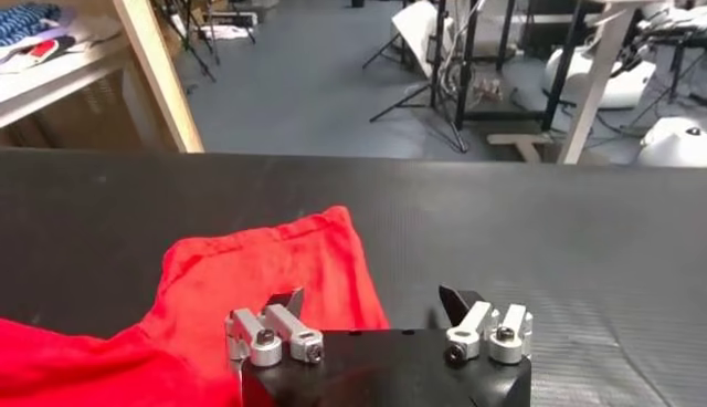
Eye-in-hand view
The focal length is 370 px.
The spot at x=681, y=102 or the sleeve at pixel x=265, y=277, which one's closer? sleeve at pixel x=265, y=277
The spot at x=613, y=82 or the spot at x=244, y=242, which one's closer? spot at x=244, y=242
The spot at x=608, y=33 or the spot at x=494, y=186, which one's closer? spot at x=494, y=186
